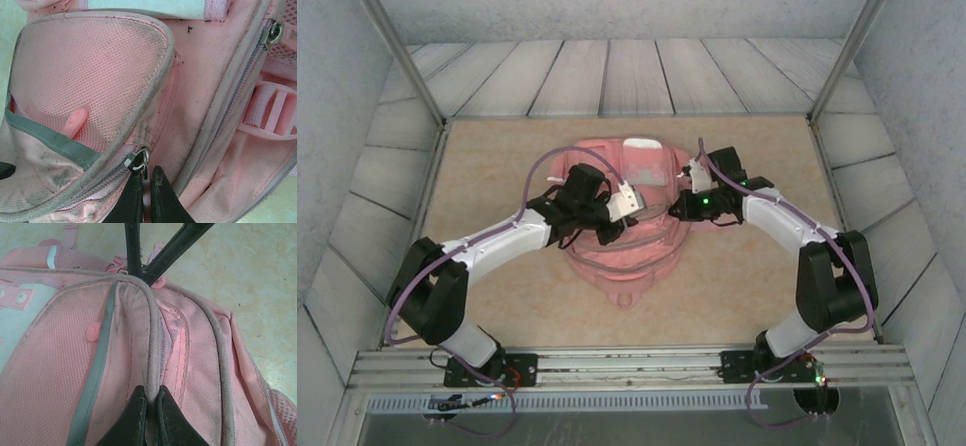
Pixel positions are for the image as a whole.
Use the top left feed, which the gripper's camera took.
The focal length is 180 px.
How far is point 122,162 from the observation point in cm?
10.2

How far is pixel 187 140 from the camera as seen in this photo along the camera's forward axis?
4.42 inches

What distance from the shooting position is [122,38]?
12.8 cm

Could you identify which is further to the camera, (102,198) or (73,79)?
(73,79)

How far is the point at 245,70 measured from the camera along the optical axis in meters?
0.112

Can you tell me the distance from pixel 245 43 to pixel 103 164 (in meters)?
0.111

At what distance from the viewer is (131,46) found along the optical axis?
12.4 centimetres

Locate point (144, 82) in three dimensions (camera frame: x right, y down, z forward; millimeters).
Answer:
(-3, -18, 114)

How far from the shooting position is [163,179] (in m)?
0.085

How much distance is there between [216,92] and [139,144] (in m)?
0.055

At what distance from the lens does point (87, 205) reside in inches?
4.19

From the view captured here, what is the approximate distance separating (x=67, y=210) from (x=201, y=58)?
126mm

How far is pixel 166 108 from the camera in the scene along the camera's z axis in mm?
120

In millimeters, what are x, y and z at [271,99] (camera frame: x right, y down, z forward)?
(81, -8, 119)

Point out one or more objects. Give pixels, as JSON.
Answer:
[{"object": "mesh pocket", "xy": [92, 75]}]

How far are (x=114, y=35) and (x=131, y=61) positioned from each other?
1.08 inches
